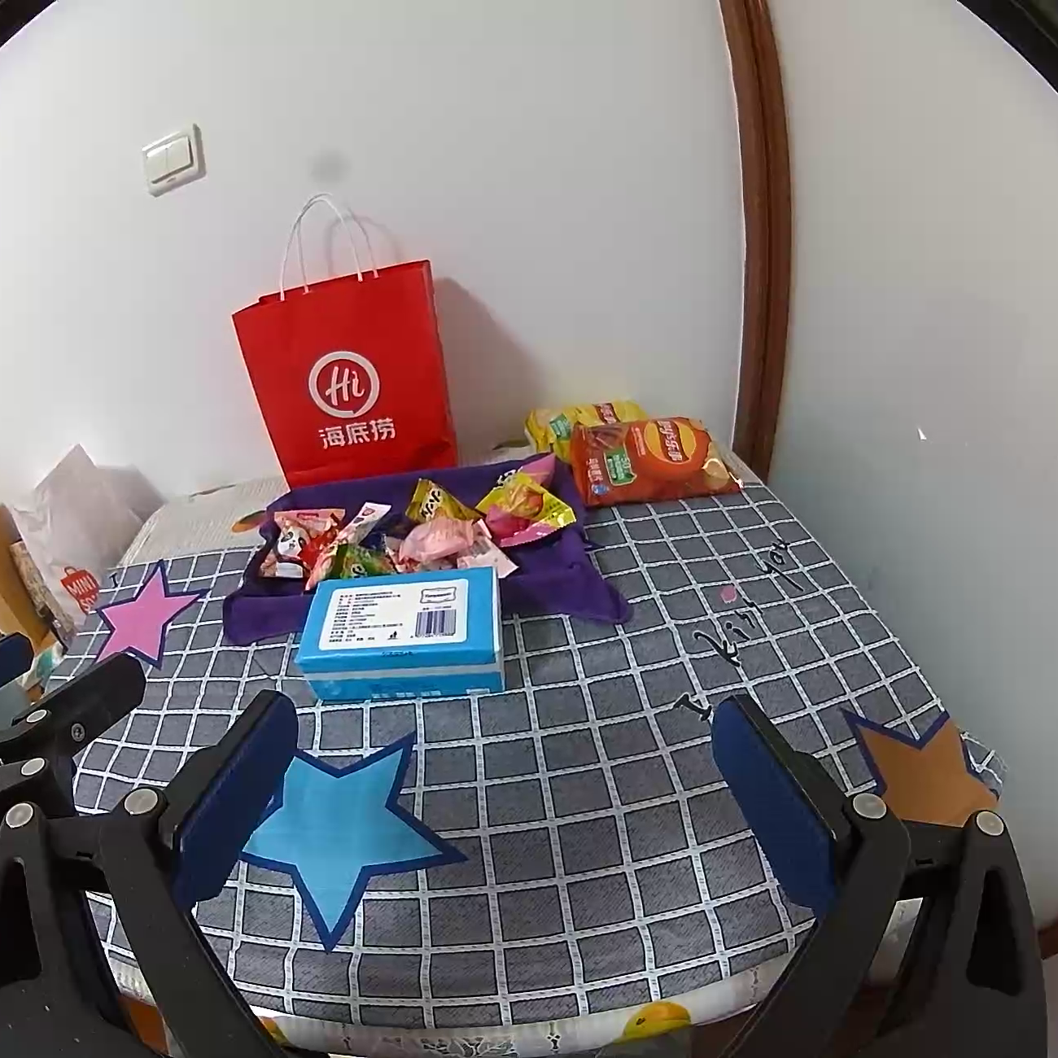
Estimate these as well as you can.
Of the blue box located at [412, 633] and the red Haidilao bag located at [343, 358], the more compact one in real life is the blue box.
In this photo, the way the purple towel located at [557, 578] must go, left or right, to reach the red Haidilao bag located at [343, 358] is left.
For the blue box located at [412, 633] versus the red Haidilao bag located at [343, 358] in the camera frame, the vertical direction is down.
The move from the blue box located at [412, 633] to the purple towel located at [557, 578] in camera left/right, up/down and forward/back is 11.2 centimeters to the right, 3.8 centimeters up and 6.8 centimeters forward.
